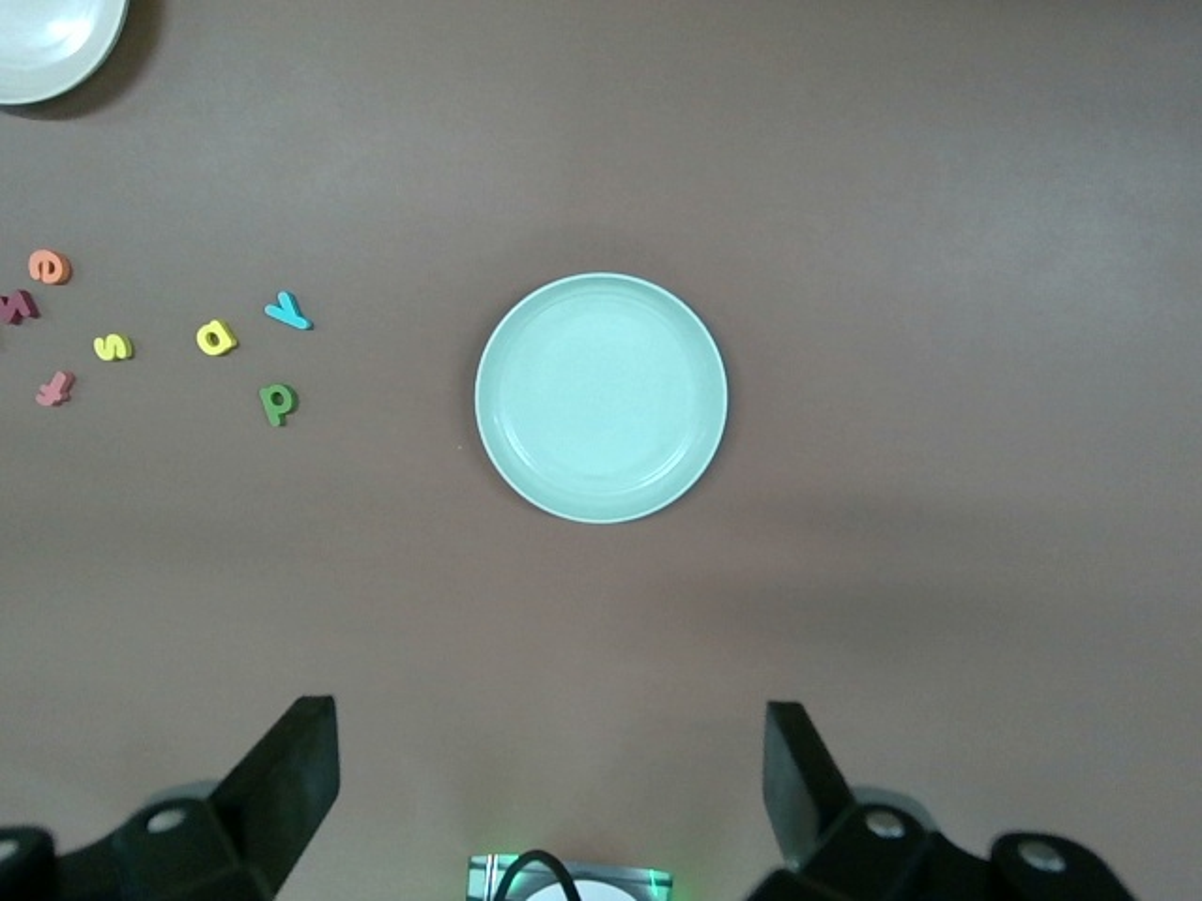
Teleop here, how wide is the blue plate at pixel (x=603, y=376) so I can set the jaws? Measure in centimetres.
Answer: About 19.8 centimetres across.
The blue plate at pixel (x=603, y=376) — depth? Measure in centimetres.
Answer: Approximately 58.7 centimetres.
